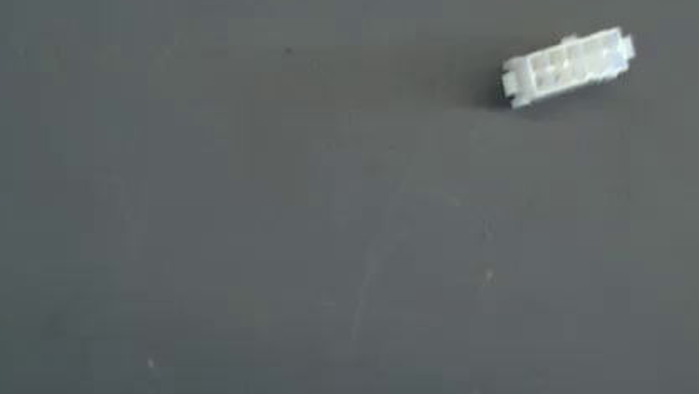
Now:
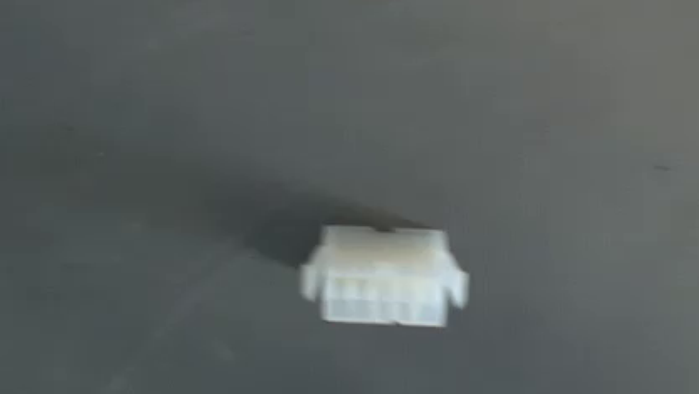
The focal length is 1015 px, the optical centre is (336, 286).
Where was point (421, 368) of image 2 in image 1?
[614, 158]
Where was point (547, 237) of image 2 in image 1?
[676, 11]
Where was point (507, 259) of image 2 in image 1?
[651, 39]
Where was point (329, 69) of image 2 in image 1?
out of view
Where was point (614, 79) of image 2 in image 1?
out of view
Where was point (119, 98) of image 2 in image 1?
[318, 11]
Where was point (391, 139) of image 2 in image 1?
out of view
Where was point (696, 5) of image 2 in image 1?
out of view
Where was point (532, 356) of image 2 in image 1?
out of view
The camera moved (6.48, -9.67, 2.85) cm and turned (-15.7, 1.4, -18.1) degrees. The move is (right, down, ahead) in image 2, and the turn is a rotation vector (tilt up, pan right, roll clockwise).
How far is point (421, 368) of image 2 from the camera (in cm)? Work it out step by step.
Match in image 1: (614, 158)
Lens distortion: small
With the camera's turn undone = (614, 158) rotated by (15.7, -1.4, 18.1) degrees = (677, -37)
Disparity in y = -37 − 368 = -405 px
Pixels from centre = -37 − 286 = -323 px
Depth = (focal length × move down − pixels from centre × move ahead) ÷ disparity = (1015 × (-9.67) − (-323) × 2.85) ÷ (-405) = (-9815.05 − (-920.55)) ÷ (-405) = -8894.5 ÷ (-405) = 22.0 cm
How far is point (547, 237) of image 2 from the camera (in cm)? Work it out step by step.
Match in image 1: (676, 11)
Lens distortion: small
With the camera's turn undone = (676, 11) rotated by (15.7, -1.4, 18.1) degrees = (804, -176)
Disparity in y = -176 − 237 = -413 px
Pixels from centre = -176 − 286 = -462 px
Depth = (focal length × move down − pixels from centre × move ahead) ÷ disparity = (1015 × (-9.67) − (-462) × 2.85) ÷ (-413) = (-9815.05 − (-1316.7)) ÷ (-413) = -8498.35 ÷ (-413) = 20.6 cm
